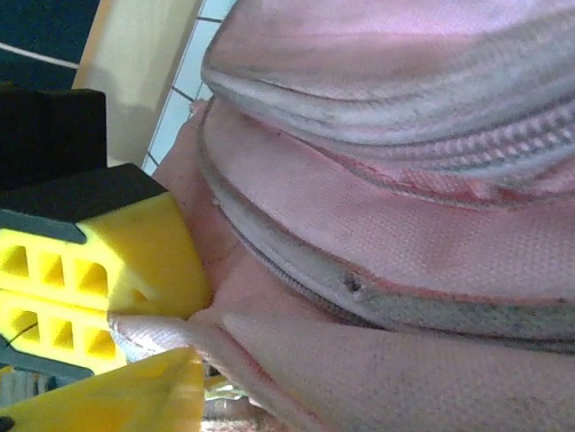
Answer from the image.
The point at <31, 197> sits 130 mm from the camera.
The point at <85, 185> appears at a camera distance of 141 mm.
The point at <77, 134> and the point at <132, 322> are 85 mm apart.
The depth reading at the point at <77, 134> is 167 mm.
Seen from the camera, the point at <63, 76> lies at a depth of 638 mm.
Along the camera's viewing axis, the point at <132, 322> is 119 mm out.
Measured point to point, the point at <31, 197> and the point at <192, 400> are 83 mm apart.
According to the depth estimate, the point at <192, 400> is 83 mm from the camera.
